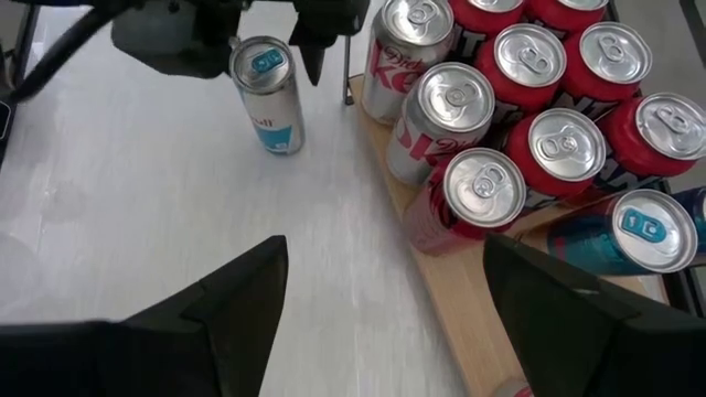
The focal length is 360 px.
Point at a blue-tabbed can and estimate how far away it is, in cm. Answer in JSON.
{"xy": [626, 236], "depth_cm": 21.8}
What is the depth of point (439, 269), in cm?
34.3
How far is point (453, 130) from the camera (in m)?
0.243
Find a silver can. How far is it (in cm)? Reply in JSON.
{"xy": [260, 58], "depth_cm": 28.9}
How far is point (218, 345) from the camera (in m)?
0.061
